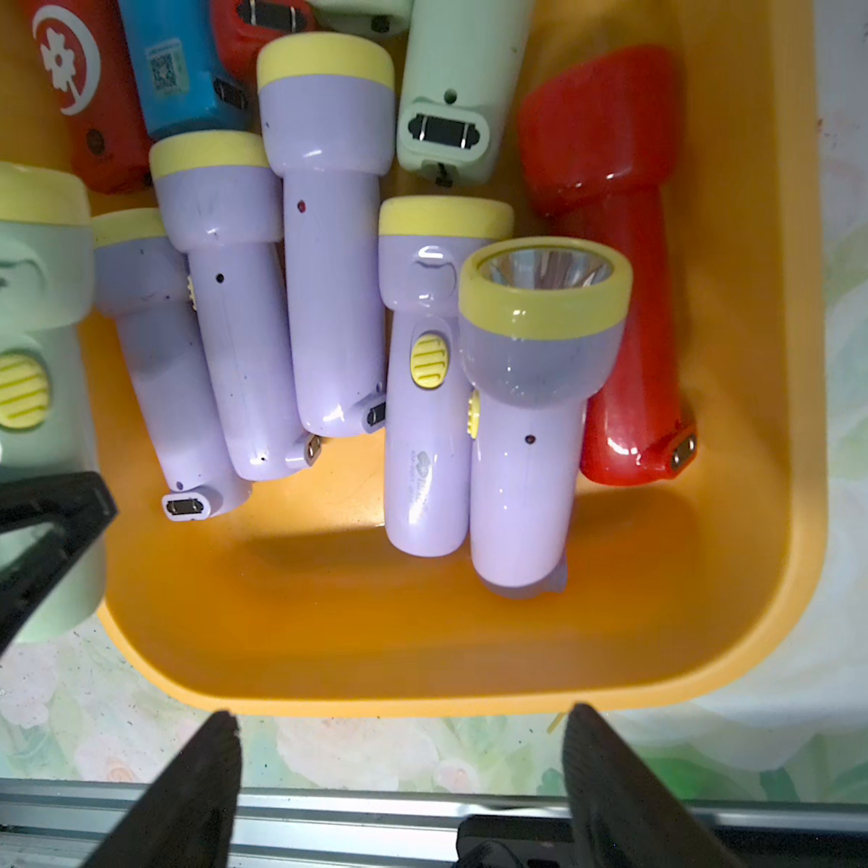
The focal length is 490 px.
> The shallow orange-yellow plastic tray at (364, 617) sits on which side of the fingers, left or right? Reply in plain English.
From the hand's current position, the shallow orange-yellow plastic tray at (364, 617) is to the left.
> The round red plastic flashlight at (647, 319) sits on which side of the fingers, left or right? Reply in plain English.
From the hand's current position, the round red plastic flashlight at (647, 319) is to the right.
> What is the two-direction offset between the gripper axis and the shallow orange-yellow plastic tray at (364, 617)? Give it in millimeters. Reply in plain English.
In gripper coordinates, pointing the fingers straight at the shallow orange-yellow plastic tray at (364, 617) calls for a shift of 12 mm to the left and 67 mm down.
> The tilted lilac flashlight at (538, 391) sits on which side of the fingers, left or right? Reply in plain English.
From the hand's current position, the tilted lilac flashlight at (538, 391) is to the right.
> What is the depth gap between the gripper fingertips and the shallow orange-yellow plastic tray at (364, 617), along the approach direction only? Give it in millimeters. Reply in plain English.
Depth-wise, along the approach, the shallow orange-yellow plastic tray at (364, 617) lies in front of the fingers by 96 mm.
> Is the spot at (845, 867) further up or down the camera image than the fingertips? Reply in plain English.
In the camera image, the spot at (845, 867) appears further down.
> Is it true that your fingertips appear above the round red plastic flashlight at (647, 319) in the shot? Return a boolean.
False.
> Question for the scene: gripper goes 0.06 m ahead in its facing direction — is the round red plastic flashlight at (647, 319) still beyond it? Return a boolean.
true
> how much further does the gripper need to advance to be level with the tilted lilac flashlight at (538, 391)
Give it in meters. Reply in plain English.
Along where the gripper points, the separation between its tips and the tilted lilac flashlight at (538, 391) is 0.064 m.
